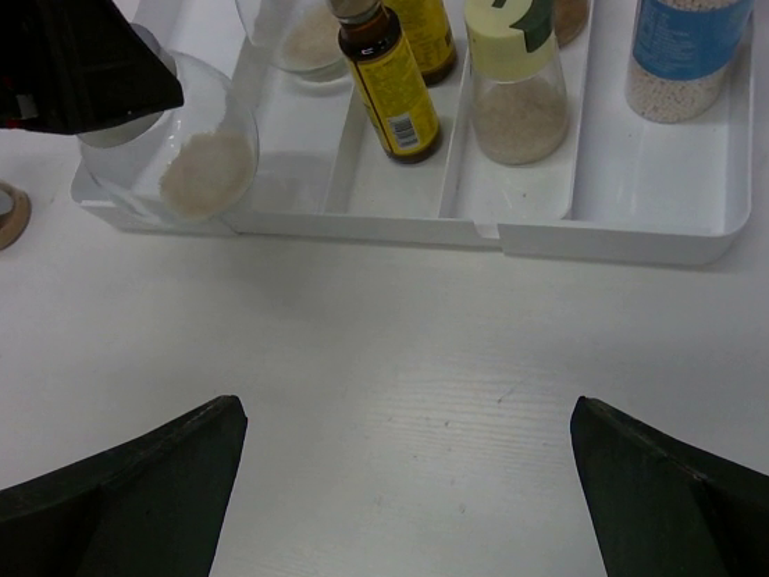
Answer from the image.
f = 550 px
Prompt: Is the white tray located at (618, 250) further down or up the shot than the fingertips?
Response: up

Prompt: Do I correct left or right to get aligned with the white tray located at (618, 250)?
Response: right

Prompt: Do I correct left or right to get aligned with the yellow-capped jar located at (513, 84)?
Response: right

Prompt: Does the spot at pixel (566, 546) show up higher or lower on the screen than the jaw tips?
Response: lower

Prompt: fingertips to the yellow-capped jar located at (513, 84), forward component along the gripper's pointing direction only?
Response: approximately 22.7 cm

